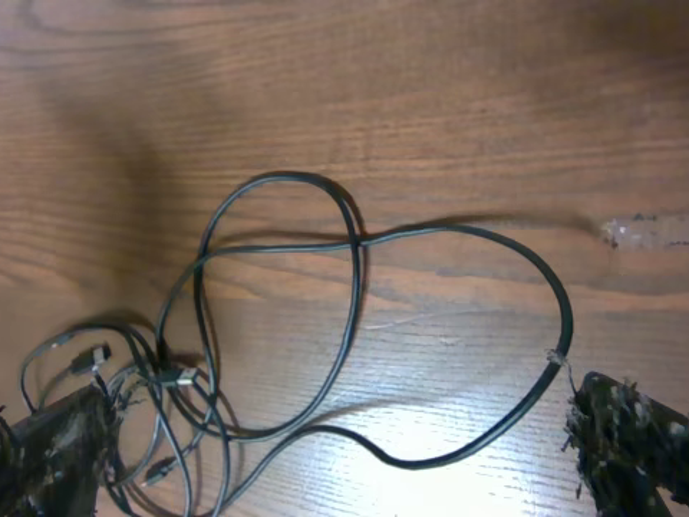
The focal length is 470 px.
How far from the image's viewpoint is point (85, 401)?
89mm

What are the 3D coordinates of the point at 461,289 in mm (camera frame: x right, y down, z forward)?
(67, 18, 270)

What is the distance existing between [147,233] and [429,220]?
8.69 inches

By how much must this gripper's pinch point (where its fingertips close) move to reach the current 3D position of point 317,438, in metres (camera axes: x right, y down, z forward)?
(-0.014, 0.085, 0.213)

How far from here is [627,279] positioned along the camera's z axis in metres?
0.239

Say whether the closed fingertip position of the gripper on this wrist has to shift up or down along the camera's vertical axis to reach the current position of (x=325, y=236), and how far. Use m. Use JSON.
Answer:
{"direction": "up", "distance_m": 0.049}

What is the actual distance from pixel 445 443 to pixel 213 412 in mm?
167

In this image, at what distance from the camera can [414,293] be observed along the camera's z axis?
0.922 ft

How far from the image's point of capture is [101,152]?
1.232ft

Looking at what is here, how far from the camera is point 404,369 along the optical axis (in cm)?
28.4

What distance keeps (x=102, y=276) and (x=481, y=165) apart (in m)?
0.308

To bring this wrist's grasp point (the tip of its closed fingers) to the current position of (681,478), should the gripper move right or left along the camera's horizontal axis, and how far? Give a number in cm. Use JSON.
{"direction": "right", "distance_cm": 5.0}

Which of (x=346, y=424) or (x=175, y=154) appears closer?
(x=346, y=424)

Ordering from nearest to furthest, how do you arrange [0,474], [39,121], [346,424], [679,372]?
[0,474] → [679,372] → [346,424] → [39,121]

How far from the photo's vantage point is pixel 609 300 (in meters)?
0.242

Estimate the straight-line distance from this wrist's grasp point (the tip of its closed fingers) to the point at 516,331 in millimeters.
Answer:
192

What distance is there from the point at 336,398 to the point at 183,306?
136 mm

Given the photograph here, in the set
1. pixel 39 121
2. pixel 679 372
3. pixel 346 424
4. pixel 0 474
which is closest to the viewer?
pixel 0 474

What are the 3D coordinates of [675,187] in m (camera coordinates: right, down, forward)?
(0.161, -0.035, 0.231)

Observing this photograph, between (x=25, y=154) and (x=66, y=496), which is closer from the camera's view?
(x=66, y=496)

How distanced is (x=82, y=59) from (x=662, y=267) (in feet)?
1.442

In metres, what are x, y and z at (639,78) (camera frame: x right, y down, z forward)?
(0.147, -0.090, 0.235)

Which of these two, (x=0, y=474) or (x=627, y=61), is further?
(x=627, y=61)

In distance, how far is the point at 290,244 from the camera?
1.019 ft

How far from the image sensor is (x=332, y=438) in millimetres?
304

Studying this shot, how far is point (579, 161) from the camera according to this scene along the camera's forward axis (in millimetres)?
246

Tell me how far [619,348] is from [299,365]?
0.610 feet
